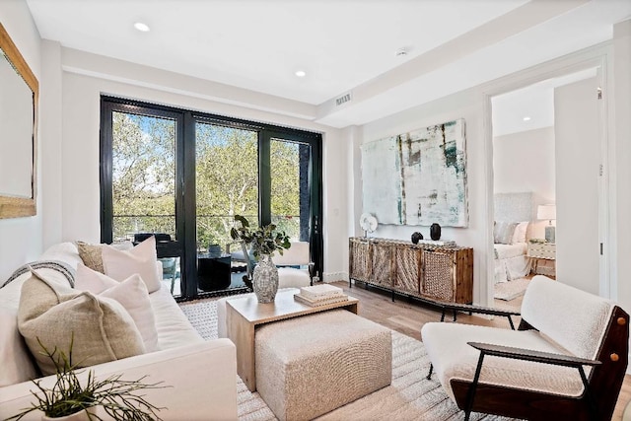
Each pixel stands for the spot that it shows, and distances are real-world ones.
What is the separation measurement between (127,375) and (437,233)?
341cm

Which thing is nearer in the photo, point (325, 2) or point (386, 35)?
point (325, 2)

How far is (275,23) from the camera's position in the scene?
2625 millimetres

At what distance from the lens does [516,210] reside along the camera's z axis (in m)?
6.08

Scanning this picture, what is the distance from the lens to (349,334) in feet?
6.25

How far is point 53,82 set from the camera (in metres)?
2.94

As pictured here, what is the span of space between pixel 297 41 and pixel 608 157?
2.75 m

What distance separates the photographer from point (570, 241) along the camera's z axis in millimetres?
3105

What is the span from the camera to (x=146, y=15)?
2527 mm

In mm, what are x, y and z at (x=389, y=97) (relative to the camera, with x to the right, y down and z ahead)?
(905, -1379, 3787)

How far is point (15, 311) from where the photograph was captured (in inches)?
43.5

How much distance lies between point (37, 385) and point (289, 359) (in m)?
1.06

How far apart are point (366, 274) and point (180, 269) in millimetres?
2479

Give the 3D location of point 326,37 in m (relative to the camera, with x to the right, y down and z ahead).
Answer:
(0.10, -1.58, 2.85)

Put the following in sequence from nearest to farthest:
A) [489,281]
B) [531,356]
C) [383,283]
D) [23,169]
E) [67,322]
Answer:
[67,322] → [531,356] → [23,169] → [489,281] → [383,283]

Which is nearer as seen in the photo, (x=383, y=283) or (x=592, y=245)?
(x=592, y=245)

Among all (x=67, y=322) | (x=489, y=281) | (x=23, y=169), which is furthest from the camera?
(x=489, y=281)

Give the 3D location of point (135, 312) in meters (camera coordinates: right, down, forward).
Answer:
(-0.77, 0.43, 1.33)

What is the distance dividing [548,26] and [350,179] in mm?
3206

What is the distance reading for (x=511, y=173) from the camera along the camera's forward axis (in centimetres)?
625

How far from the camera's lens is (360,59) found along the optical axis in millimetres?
3279

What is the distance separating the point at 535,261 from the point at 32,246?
6.95m

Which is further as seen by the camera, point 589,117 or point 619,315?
point 589,117
